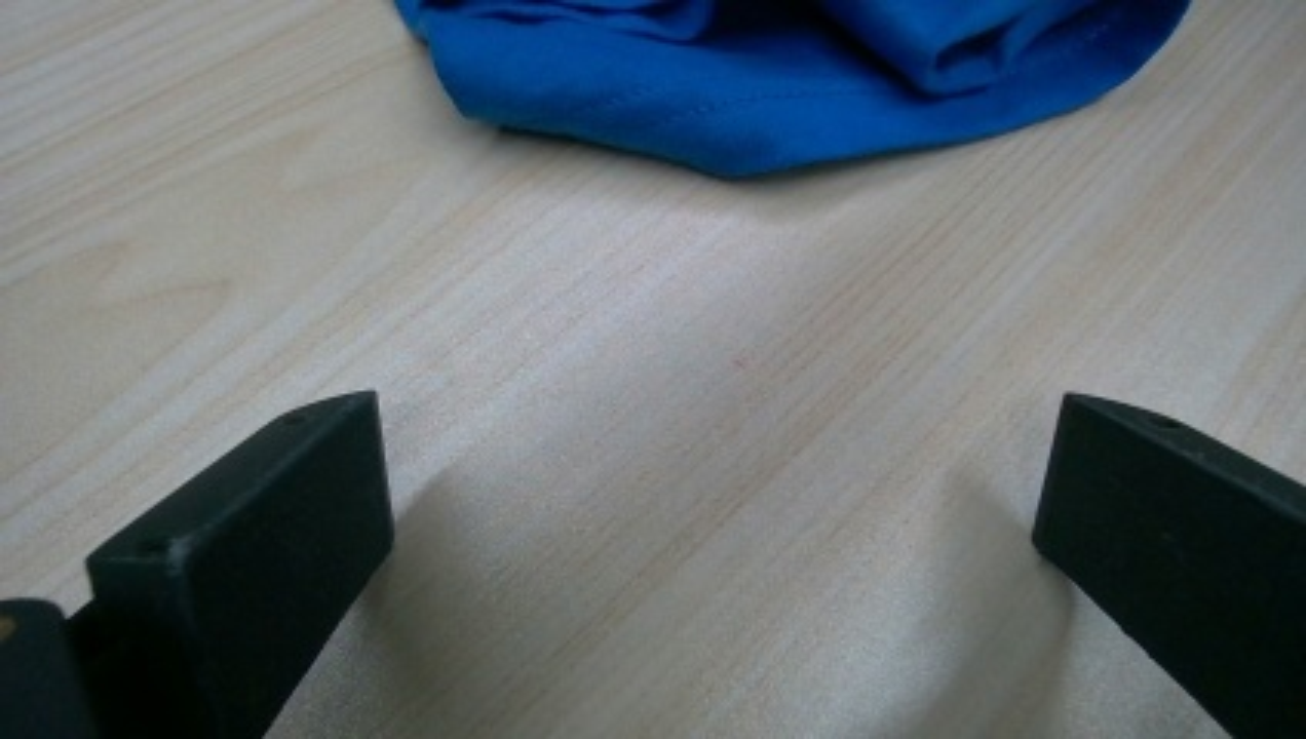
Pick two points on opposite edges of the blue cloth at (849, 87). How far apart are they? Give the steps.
Physical size ≈ 13.0 cm
Opposite edges: (445, 87), (1113, 87)
Size in pixels = 1113 − 445 = 668 px
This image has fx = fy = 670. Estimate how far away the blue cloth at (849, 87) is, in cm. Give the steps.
Depth = focal length × physical size / size in pixels = 670 × 13.0 / 668 = 13.0 cm
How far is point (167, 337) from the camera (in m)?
0.11
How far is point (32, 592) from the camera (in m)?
0.09
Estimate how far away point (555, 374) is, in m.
0.11
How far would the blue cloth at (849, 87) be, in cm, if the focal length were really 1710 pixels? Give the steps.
Depth = focal length × physical size / size in pixels = 1710 × 13.0 / 668 = 33.3 cm
